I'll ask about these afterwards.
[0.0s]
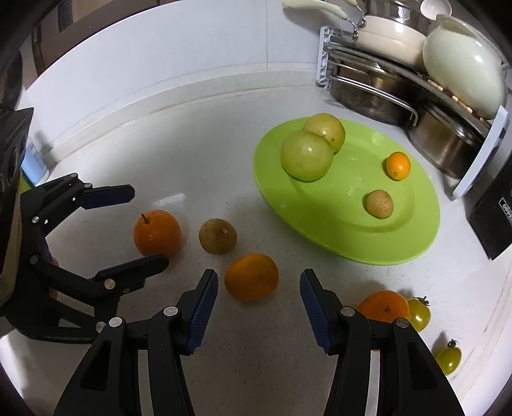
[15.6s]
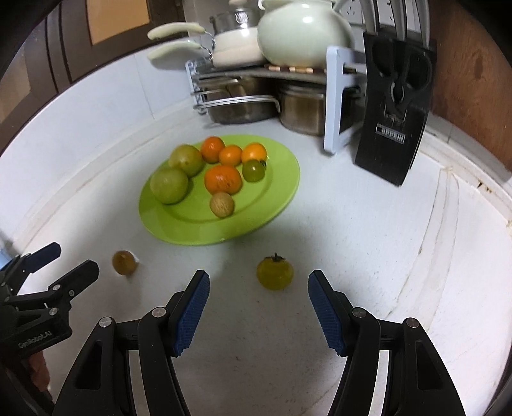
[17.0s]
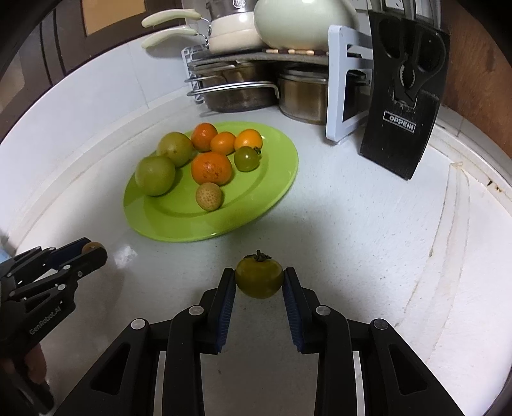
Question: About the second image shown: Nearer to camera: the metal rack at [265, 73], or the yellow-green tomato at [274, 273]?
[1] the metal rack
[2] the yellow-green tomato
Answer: [2]

